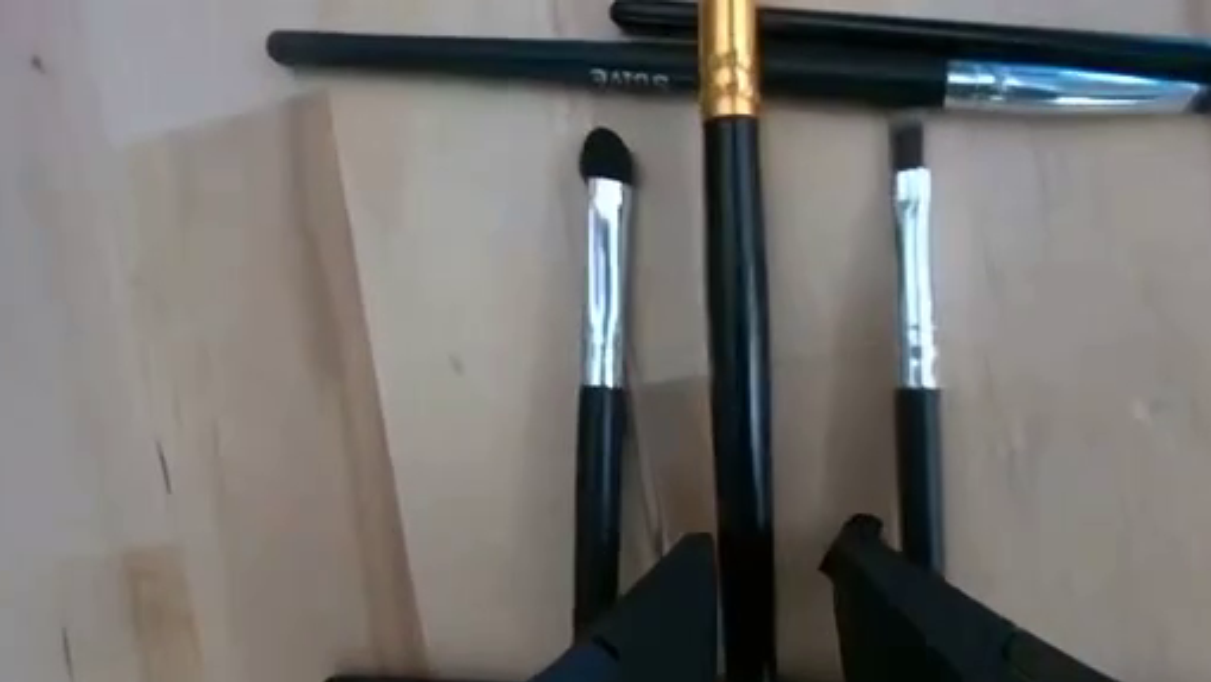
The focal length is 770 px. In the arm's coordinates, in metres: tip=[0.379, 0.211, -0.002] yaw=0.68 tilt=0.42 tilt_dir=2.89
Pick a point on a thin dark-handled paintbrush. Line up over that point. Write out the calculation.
Thin dark-handled paintbrush: at (917, 402)
Going straight down, the gripper lands at: (787, 557)
Gap right in the image ~ 0.018 m
Gap up in the image ~ 0.022 m
Image right, in the arm's axes = (cos(yaw), sin(yaw)) = (cos(0.68), sin(0.68)) = (0.778, 0.629)
Image up, in the arm's axes = (-sin(yaw), cos(yaw)) = (-0.629, 0.778)
Move = gap right * image right + gap up * image up = 0.018 * (0.778, 0.629) + 0.022 * (-0.629, 0.778) = (0.000, 0.028) m
Target = tip + move = (0.379, 0.211) + (0.000, 0.028) = (0.379, 0.239) m
Length of the move = sqrt(0.000**2 + 0.028**2) = 0.028 m
Lined up before the move (within 0.02 m)? 0.028 >= 0.02, so no
